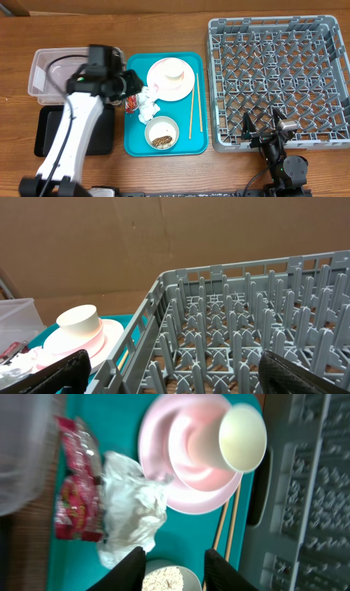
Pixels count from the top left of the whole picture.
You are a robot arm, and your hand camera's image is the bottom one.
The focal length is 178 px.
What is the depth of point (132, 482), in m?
0.210
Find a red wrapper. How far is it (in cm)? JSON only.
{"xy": [76, 503], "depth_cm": 19.5}
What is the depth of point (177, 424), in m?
0.254
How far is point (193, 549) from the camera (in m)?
0.303
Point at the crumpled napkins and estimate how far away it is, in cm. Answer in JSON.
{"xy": [134, 512], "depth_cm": 20.9}
